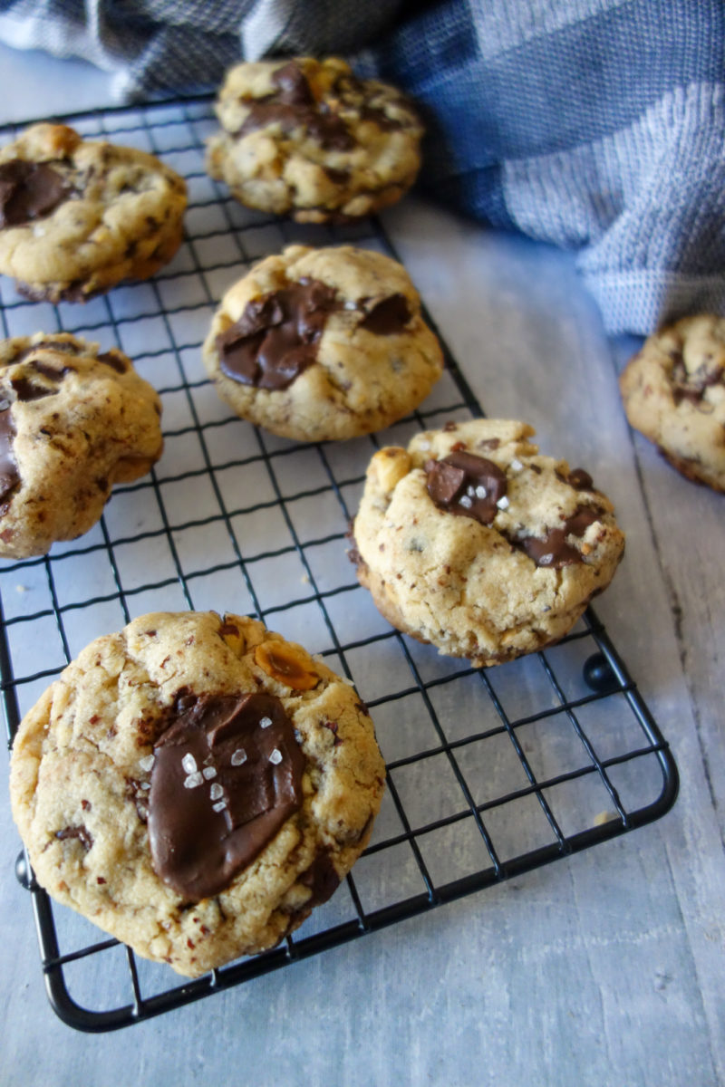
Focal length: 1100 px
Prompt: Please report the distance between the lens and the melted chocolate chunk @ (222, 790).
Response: About 244 mm from the camera.

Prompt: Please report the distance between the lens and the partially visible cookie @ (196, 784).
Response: About 244 mm from the camera.

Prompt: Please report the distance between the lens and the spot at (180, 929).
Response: About 237 mm from the camera.

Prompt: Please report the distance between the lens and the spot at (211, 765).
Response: About 246 mm from the camera.

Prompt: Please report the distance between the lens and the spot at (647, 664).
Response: About 317 mm from the camera.

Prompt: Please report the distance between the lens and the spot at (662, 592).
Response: About 330 mm from the camera.

